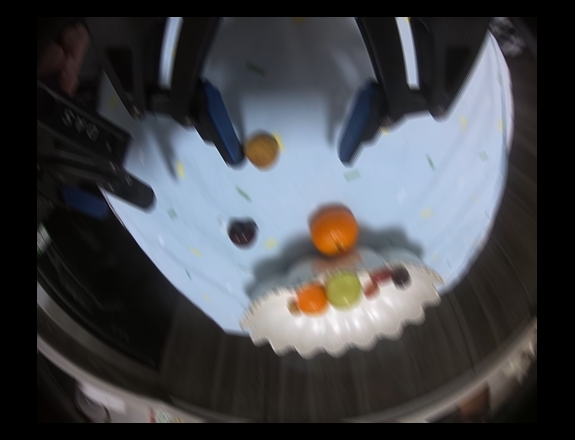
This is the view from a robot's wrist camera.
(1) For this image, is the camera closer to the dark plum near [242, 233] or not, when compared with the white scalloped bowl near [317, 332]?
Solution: Yep
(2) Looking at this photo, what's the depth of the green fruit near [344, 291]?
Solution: About 21.5 cm
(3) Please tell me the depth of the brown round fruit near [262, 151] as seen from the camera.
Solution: About 13.7 cm
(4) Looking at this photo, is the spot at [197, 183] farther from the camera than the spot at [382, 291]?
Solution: Nope
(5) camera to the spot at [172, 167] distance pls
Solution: About 15.8 cm
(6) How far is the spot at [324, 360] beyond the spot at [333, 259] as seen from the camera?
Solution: About 23.0 cm
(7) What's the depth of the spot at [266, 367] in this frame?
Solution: About 42.4 cm
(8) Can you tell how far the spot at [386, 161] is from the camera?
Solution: About 16.0 cm
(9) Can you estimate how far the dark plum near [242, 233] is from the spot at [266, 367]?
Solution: About 50.0 cm
